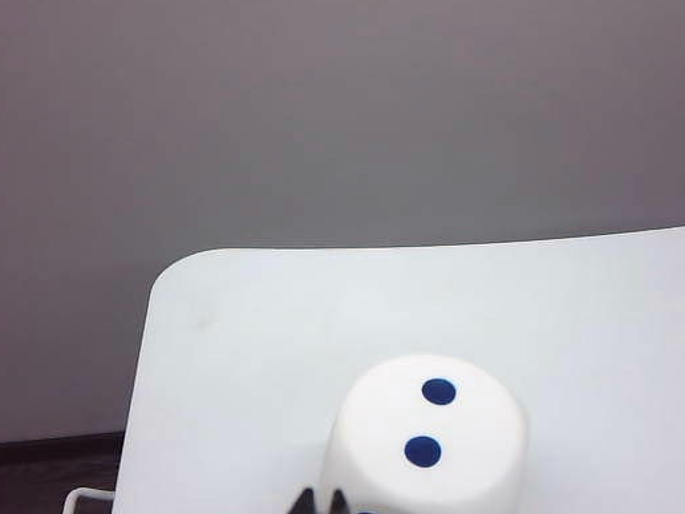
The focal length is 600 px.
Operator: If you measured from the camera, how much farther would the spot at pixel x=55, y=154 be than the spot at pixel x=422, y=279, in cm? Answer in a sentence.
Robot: It's 32.2 centimeters deeper.
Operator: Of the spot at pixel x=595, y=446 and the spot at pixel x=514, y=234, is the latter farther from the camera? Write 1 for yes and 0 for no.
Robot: 1
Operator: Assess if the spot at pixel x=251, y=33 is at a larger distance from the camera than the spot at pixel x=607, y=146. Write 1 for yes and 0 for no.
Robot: 0
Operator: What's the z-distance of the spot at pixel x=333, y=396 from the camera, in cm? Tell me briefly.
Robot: Somewhere near 36.6 centimeters.
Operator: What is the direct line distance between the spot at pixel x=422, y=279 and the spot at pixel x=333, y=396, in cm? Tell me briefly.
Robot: Around 13.1 centimeters, point to point.
